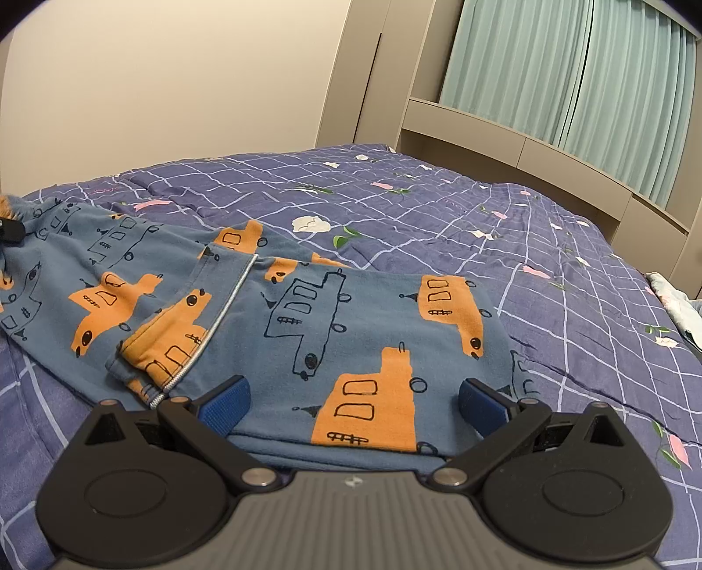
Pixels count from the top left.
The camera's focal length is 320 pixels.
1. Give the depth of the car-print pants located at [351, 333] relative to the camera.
18.0 cm.
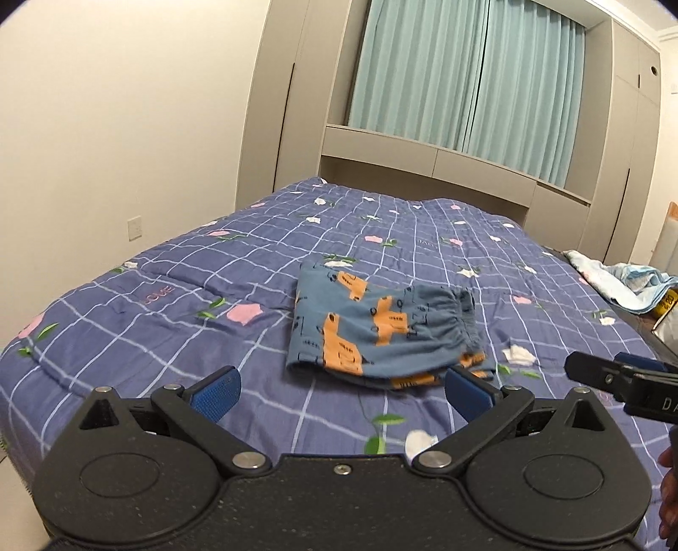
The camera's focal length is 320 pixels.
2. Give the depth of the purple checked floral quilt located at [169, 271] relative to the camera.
40.7 cm.
